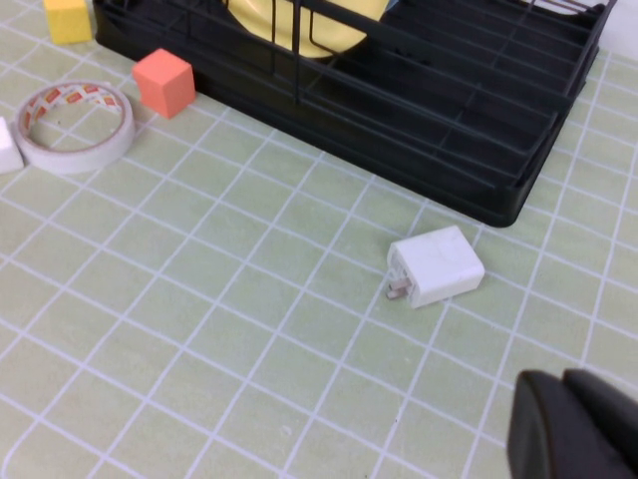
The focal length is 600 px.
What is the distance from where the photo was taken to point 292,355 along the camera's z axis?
41.6cm

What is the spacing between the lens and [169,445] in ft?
1.224

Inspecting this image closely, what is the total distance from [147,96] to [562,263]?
37.7cm

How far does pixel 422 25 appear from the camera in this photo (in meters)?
0.625

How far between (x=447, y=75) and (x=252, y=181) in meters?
0.212

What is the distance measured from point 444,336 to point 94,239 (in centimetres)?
26.9

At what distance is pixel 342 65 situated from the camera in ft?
1.874

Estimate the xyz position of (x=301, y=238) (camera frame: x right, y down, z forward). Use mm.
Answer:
(-12, -12, 477)

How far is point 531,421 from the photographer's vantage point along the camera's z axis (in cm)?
10.4

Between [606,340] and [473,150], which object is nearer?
[606,340]

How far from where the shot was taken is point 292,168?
20.46 inches

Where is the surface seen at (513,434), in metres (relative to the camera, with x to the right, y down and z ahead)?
(0.038, 0.035, 0.117)

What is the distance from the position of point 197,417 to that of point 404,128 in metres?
0.290

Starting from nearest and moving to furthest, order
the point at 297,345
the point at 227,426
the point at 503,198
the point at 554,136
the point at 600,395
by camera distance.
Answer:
the point at 600,395, the point at 227,426, the point at 297,345, the point at 503,198, the point at 554,136

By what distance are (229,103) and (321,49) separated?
0.097 metres

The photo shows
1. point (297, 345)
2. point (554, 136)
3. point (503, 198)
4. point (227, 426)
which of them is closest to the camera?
point (227, 426)

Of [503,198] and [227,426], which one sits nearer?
[227,426]

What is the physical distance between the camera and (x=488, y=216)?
0.498 meters

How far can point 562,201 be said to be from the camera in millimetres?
529

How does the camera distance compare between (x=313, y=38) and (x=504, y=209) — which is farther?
(x=313, y=38)

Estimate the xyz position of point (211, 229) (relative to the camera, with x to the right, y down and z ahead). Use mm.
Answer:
(-82, -19, 473)

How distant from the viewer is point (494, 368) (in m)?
0.426

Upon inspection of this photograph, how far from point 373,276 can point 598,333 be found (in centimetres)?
17.1
